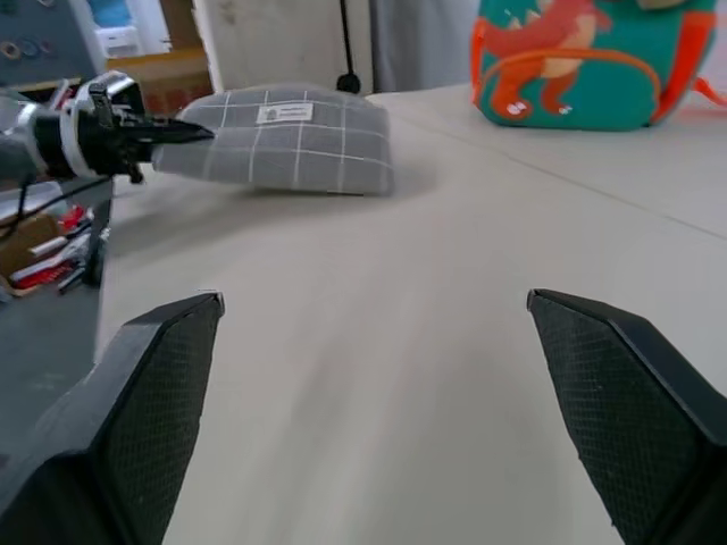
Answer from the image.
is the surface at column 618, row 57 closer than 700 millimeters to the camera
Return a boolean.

true

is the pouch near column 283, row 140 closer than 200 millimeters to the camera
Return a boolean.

false

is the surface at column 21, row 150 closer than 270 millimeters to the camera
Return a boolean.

false

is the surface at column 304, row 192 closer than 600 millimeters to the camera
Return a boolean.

true

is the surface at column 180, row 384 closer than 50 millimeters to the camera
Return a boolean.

false

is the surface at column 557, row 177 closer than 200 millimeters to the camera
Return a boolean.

false

